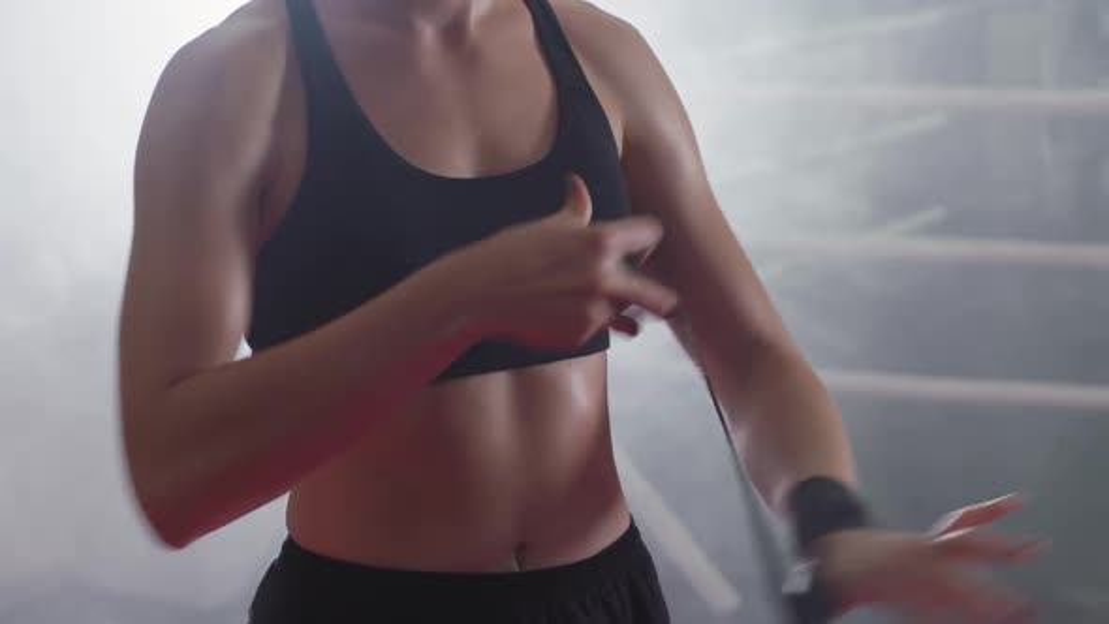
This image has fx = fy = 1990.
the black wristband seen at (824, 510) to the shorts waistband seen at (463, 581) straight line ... 0.29 meters
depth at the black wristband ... 1.48 meters
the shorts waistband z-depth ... 1.55 meters
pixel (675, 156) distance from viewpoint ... 1.69 meters
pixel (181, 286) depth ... 1.44 meters
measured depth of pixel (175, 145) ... 1.47 meters
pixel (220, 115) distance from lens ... 1.49 meters
